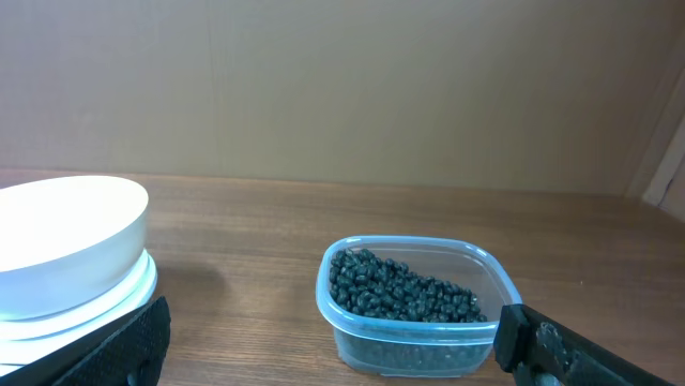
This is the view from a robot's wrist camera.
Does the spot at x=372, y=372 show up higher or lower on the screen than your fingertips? In the camera image, the spot at x=372, y=372 appears lower than the fingertips.
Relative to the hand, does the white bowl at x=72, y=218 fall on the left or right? That's left.
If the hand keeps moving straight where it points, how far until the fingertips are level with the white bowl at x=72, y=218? 0.255 metres more.
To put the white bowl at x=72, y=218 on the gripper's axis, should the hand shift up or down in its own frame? Move down.
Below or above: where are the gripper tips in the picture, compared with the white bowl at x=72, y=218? In the picture, the gripper tips are below the white bowl at x=72, y=218.
